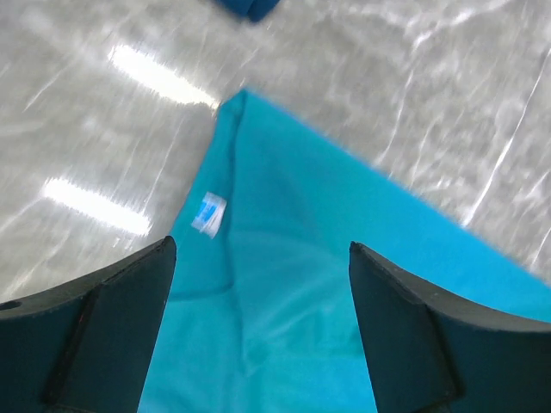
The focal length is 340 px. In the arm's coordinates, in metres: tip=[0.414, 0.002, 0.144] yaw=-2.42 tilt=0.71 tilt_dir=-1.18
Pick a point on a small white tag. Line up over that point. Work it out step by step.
Small white tag: at (207, 221)
Where the gripper would land: (224, 196)
Offset right in the picture ≈ -0.014 m
Offset up in the picture ≈ -0.020 m
Picture right, in the arm's axes = (cos(yaw), sin(yaw)) = (cos(-2.42), sin(-2.42)) = (-0.751, -0.661)
Picture up, in the arm's axes = (-sin(yaw), cos(yaw)) = (0.661, -0.751)
Move = offset right × picture right + offset up × picture up = -0.014 × (-0.751, -0.661) + (-0.020) × (0.661, -0.751) = (-0.003, 0.024) m
Target = tip + move = (0.414, 0.002) + (-0.003, 0.024) = (0.411, 0.026) m
Length of the move = √((-0.003)² + 0.024²) = 0.024 m
Already lined up (within 0.02 m)? 0.024 ≥ 0.02, so no
